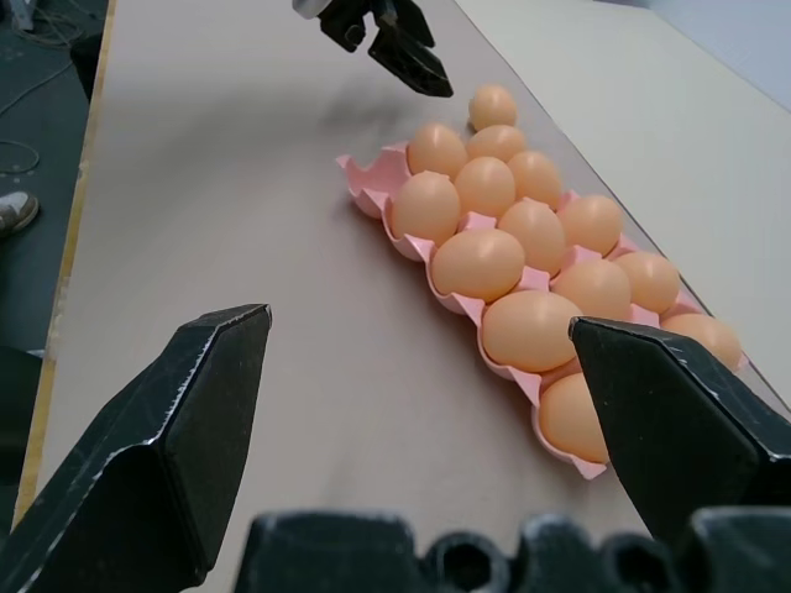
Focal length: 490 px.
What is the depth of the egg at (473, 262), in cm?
25.9
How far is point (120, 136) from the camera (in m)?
0.328
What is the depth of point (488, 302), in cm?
25.9
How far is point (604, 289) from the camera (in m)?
0.263
